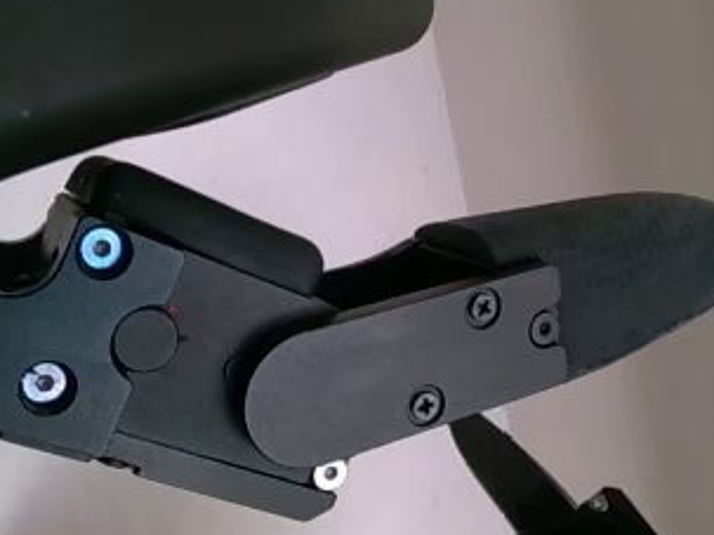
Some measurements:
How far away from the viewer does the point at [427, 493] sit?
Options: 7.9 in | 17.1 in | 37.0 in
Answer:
17.1 in
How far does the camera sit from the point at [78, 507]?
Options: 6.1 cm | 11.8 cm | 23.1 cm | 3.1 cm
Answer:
23.1 cm
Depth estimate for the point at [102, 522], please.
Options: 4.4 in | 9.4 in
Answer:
9.4 in
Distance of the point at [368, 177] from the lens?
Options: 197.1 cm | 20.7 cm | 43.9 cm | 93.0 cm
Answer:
43.9 cm
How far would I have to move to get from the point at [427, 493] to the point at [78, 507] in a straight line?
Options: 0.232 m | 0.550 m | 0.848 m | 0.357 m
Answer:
0.232 m
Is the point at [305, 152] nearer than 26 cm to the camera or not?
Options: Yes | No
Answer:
No
